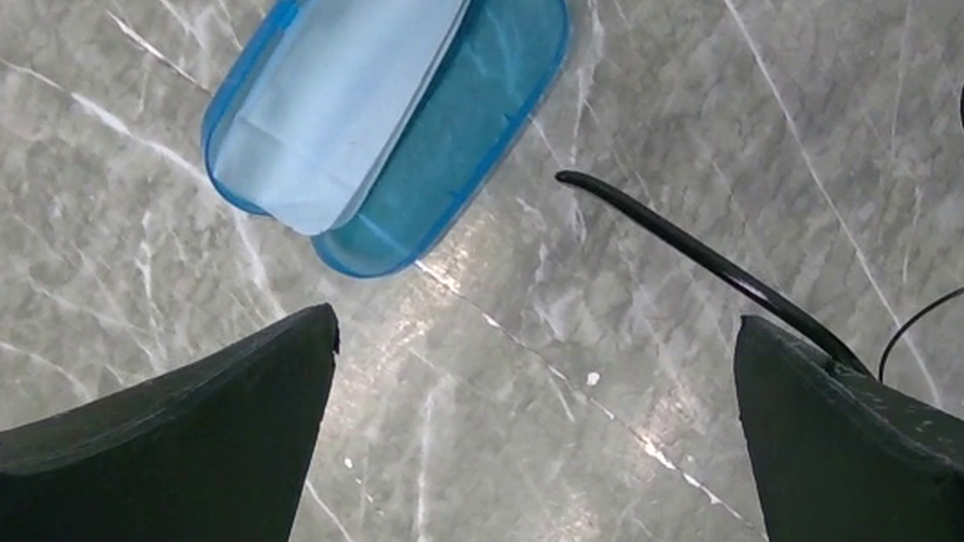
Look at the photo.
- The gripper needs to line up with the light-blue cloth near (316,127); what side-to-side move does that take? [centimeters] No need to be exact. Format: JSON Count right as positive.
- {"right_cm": -11}
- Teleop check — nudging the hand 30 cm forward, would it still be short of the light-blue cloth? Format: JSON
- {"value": false}
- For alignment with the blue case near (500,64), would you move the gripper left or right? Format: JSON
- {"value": "left"}
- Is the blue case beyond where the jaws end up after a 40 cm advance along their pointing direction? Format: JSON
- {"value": false}
